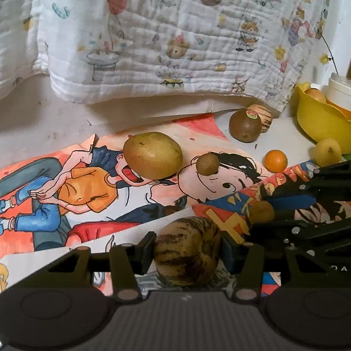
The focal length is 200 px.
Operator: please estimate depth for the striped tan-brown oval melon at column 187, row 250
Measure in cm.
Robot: 11.9 centimetres
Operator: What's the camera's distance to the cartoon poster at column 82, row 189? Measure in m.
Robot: 0.214 metres
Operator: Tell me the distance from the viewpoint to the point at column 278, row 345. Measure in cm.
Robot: 3.0 centimetres
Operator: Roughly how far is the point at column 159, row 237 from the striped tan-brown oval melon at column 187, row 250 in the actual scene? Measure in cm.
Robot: 2.3 centimetres
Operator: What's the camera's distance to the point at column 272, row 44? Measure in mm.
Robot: 254 millimetres
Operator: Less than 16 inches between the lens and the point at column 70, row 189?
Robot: yes
